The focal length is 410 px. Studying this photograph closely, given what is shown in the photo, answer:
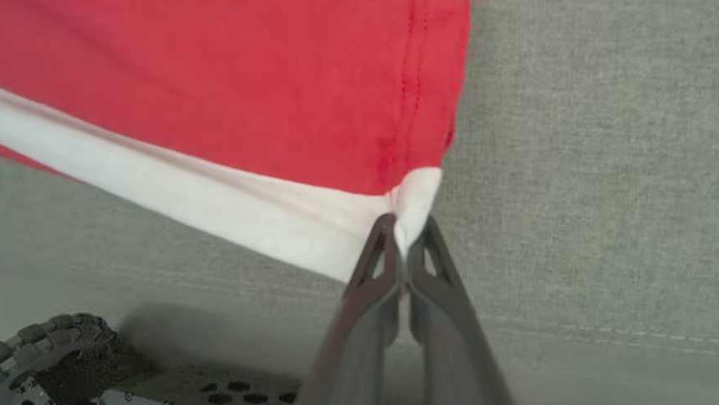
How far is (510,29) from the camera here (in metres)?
0.14

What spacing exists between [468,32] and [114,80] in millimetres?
132

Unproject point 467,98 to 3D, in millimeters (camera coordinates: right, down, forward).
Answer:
(37, -36, 139)

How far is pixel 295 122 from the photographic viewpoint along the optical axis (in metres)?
0.14

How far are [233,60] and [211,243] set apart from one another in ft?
0.23

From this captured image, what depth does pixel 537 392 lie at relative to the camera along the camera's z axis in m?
0.14

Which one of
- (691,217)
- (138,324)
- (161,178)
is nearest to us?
(691,217)

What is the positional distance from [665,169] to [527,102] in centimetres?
5.0

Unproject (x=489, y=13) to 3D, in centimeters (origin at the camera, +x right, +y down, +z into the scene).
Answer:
(4.5, -6.5, 13.6)

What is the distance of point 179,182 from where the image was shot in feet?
0.50

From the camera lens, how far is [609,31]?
128 mm

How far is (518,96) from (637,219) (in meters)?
0.06

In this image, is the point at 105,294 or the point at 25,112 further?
the point at 105,294

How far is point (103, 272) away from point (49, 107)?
0.07m

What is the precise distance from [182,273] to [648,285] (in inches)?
6.87

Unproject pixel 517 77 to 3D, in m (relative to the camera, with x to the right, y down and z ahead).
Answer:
(0.054, -0.042, 0.135)

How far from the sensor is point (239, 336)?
17.2 centimetres

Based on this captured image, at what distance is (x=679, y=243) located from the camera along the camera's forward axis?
128 millimetres

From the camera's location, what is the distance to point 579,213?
134 mm

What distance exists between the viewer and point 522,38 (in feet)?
0.44

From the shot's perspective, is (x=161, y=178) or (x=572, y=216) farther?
(x=161, y=178)

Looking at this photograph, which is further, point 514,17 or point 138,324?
point 138,324

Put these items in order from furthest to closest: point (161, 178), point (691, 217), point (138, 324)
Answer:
1. point (138, 324)
2. point (161, 178)
3. point (691, 217)
